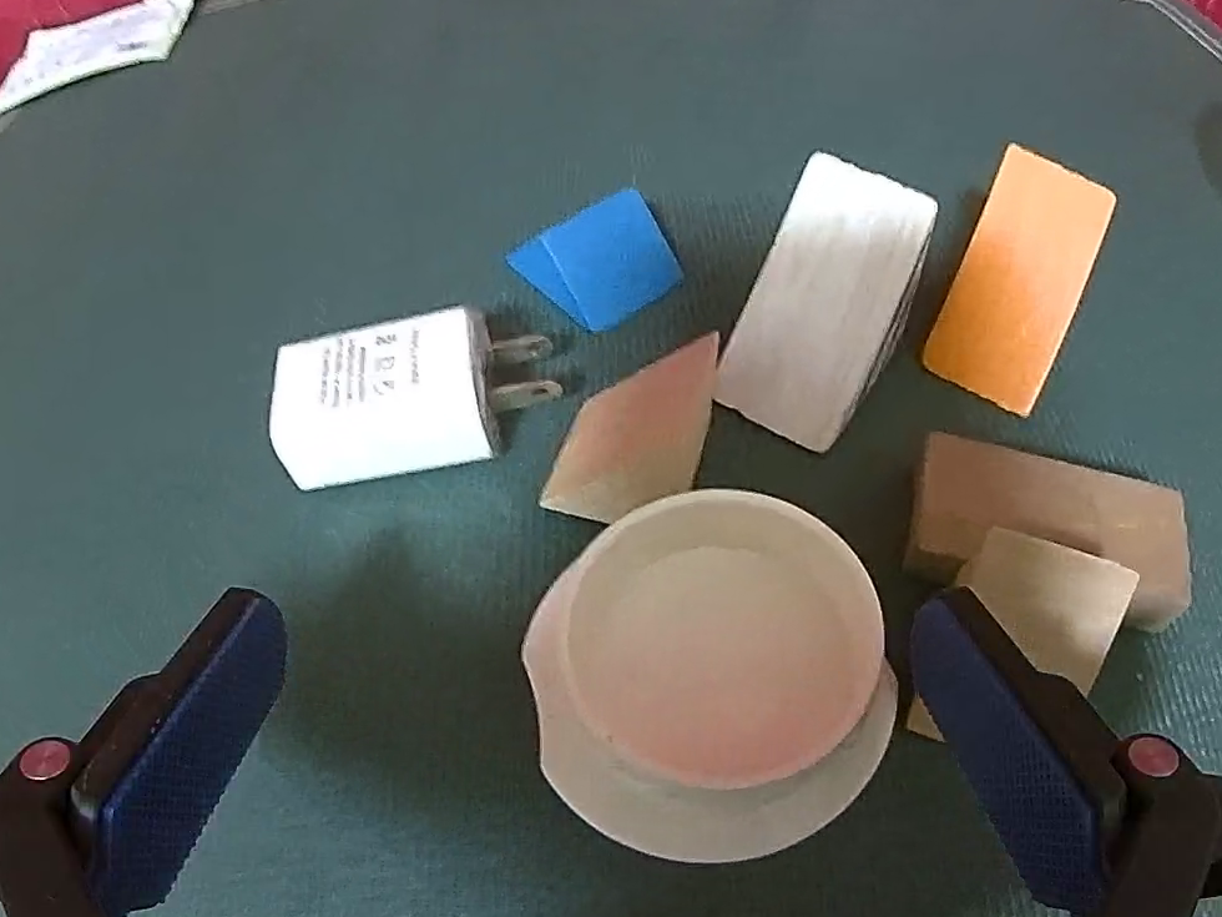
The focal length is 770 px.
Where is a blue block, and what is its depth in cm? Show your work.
Position in the image: (601, 262)
Endpoints: (547, 296), (661, 233)
Size in the image = sqrt((661 - 547)^2 + (296 - 233)^2) = 130 px
True size: about 3.2 cm
Depth = focal length * true size / size in the image = 770 * 3.2 / 130 = 19.0 cm
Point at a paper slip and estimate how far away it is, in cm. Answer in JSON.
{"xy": [124, 36], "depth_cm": 36.3}
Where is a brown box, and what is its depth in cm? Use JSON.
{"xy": [975, 487], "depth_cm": 13.1}
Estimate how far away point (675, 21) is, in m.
0.306
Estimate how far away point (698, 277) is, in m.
0.194
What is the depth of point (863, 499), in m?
0.147
